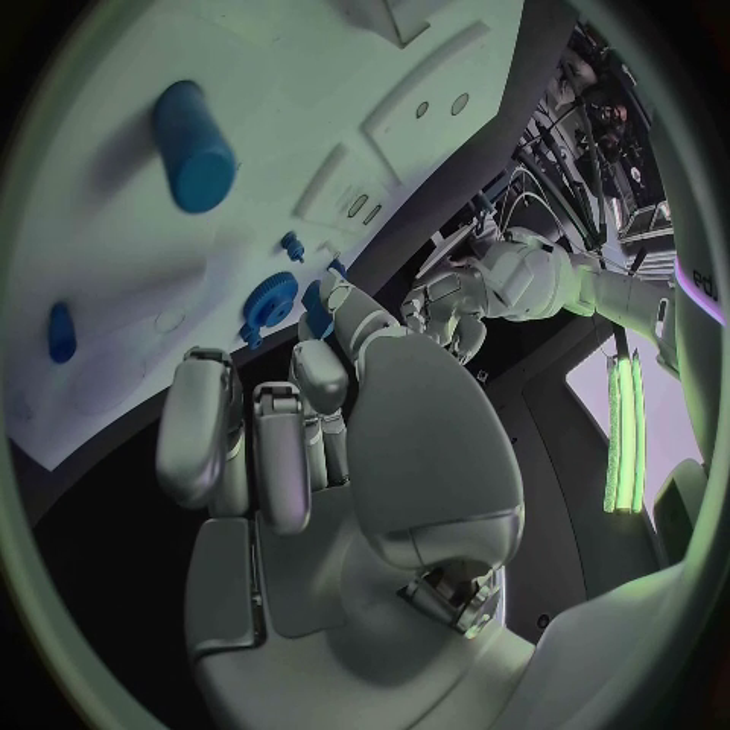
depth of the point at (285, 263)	6.9 in
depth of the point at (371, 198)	6.7 in
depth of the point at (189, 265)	3.6 in
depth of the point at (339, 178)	4.8 in
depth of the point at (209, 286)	4.6 in
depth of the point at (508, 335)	88.2 in
